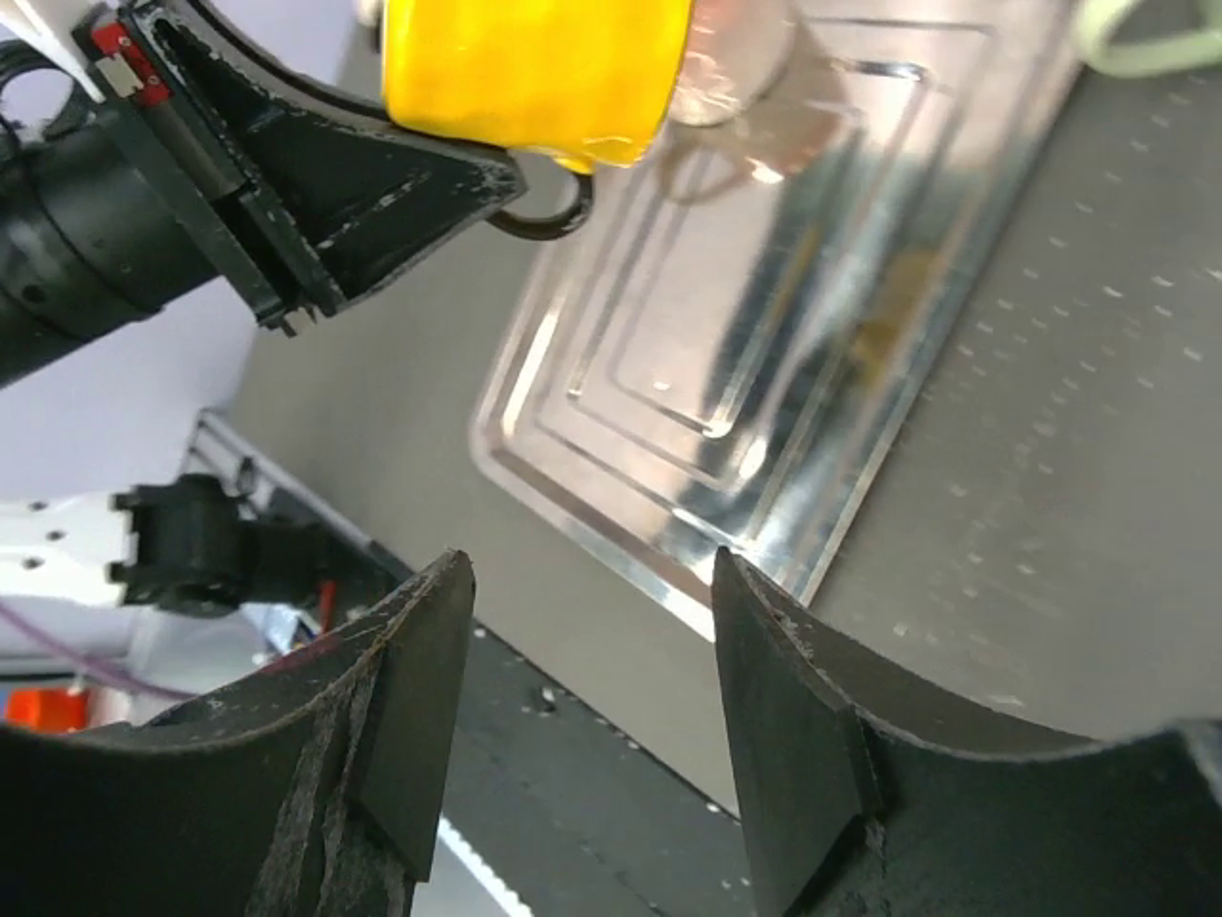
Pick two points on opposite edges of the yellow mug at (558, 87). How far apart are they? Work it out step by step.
True span ≈ 8.5 cm
Opposite edges: (382, 87), (671, 87)
Span in pixels = 671 − 382 = 289 px
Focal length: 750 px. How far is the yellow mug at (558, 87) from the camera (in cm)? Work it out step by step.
Depth = focal length × true span ÷ span in pixels = 750 × 8.5 ÷ 289 = 22.1 cm
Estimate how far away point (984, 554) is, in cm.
30.0
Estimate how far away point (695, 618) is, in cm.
37.3
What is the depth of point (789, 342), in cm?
36.9
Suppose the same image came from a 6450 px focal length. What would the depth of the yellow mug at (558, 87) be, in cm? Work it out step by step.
Depth = focal length × true span ÷ span in pixels = 6450 × 8.5 ÷ 289 = 189.7 cm
